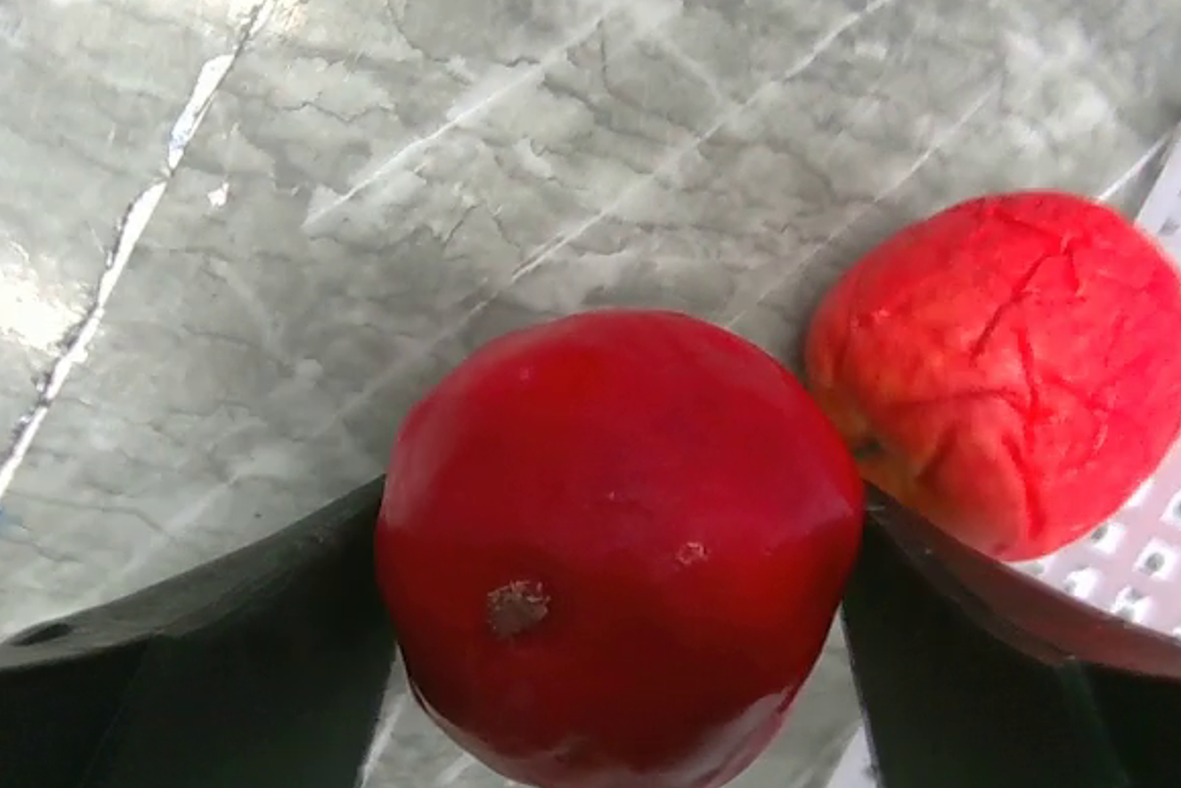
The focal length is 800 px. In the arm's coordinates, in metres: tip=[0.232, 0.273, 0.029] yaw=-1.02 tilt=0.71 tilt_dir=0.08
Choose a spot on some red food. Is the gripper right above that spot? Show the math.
Red food: at (619, 537)
Where the gripper would land: (621, 495)
Offset right in the image: about -0.016 m
Offset up in the image: about 0.016 m (measured in the arm's xy plane; from this camera angle, the point appears below the landing spot)
Image right, in the arm's axes = (cos(yaw), sin(yaw)) = (cos(-1.02), sin(-1.02)) = (0.523, -0.852)
Image up, in the arm's axes = (-sin(yaw), cos(yaw)) = (0.852, 0.523)
Move = offset right * image right + offset up * image up = -0.016 * (0.523, -0.852) + 0.016 * (0.852, 0.523) = (0.005, 0.022) m
New position = tip + move = (0.232, 0.273) + (0.005, 0.022) = (0.237, 0.295) m
Distance to move = sqrt(0.005^2 + 0.022^2) = 0.023 m
Lined up (within 0.02 m)? 0.023 >= 0.02, so no
